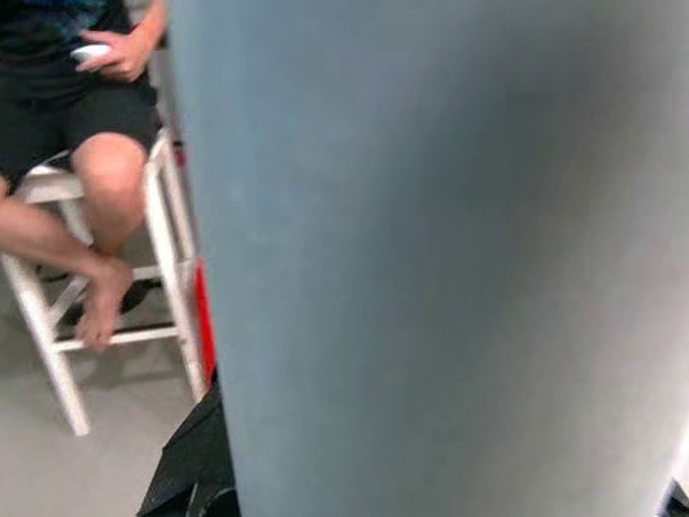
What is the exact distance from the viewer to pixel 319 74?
5.0cm

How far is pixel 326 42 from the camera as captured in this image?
5.0 centimetres

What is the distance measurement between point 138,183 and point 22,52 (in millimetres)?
301

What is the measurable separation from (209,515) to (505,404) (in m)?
0.037

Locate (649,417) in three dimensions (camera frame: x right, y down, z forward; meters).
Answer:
(0.033, 0.017, 0.056)

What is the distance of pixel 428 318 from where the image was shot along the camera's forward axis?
53 mm

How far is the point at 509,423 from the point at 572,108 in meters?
0.032

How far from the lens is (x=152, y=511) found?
6.5 cm

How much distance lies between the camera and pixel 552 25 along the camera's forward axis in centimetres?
4.8

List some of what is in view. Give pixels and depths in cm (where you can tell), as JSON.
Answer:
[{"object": "person", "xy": [43, 137], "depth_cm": 97.4}, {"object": "white stool", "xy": [161, 222]}]

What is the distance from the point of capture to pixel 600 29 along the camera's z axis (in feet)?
0.158

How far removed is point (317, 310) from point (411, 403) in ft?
0.046

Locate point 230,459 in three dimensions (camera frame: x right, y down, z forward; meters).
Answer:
(-0.015, 0.026, 0.067)

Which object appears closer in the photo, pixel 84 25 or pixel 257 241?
pixel 257 241

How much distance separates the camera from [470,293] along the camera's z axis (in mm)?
53

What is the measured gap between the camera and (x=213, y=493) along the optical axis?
0.208 ft

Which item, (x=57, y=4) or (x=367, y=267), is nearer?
(x=367, y=267)
